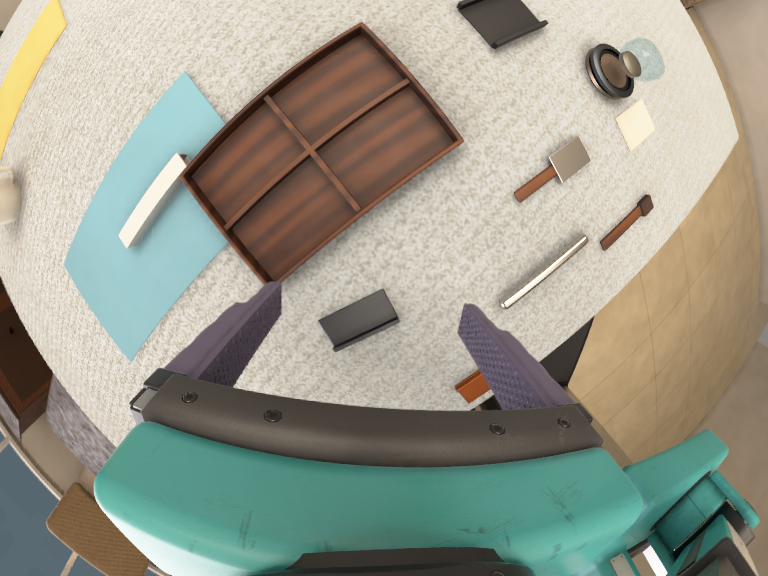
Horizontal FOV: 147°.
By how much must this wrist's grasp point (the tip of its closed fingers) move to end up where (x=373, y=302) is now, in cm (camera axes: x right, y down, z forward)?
(-0.3, 0.0, 10.5)

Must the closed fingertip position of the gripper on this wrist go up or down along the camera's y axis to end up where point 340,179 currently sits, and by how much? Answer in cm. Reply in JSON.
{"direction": "up", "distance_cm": 11.9}

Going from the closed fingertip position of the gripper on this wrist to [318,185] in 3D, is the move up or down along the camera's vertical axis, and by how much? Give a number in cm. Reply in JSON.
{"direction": "up", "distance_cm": 11.4}

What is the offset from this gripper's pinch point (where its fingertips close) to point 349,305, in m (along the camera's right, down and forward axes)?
(-0.028, 0.003, 0.105)

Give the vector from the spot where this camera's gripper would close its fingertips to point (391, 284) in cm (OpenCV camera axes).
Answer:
(1.6, -1.9, 10.3)

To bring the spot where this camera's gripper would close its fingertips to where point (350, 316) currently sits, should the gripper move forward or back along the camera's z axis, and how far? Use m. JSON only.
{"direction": "forward", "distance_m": 0.108}

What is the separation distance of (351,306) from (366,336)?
0.04 metres

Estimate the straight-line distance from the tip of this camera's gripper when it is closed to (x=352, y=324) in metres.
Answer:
0.12

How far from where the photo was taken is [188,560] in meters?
0.03

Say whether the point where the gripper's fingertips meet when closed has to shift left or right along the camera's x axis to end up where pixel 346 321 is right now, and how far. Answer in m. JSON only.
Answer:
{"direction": "left", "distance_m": 0.032}

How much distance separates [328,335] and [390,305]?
76 millimetres

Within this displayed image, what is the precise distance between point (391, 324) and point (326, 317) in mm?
70

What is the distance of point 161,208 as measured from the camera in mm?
263

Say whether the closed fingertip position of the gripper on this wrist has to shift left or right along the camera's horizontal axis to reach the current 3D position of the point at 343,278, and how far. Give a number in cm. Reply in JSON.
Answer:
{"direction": "left", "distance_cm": 3.4}

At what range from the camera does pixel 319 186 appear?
271 mm

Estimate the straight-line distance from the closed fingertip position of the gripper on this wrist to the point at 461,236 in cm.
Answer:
14.4

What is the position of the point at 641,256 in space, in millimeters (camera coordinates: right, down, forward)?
(371, -45, 316)

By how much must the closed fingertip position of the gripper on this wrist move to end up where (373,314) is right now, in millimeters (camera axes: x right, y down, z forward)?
(-3, 13, 109)

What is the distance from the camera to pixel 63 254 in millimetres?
269

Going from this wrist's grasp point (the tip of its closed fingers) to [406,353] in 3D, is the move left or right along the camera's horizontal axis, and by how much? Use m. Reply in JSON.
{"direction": "right", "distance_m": 0.034}
